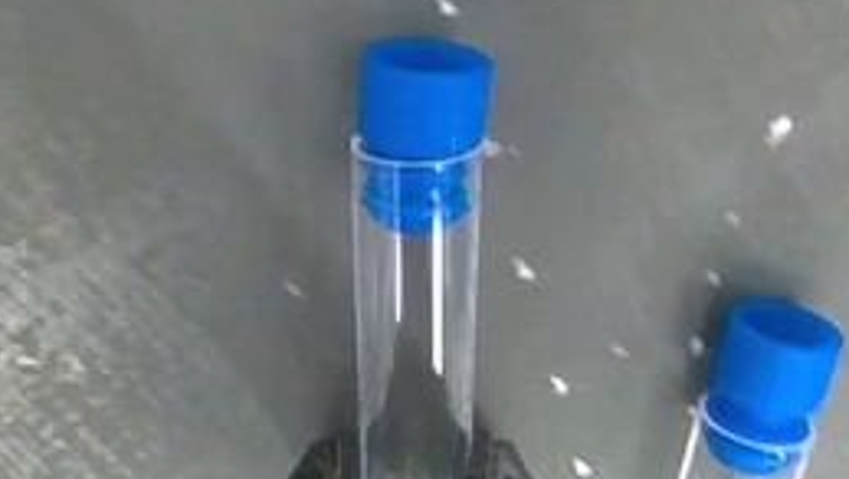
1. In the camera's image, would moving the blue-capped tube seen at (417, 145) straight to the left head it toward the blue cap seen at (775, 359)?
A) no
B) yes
A) no
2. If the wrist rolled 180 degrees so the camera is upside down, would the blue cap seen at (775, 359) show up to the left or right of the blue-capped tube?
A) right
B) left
B) left
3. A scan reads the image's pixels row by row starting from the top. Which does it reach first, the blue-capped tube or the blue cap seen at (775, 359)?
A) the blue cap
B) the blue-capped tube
B) the blue-capped tube
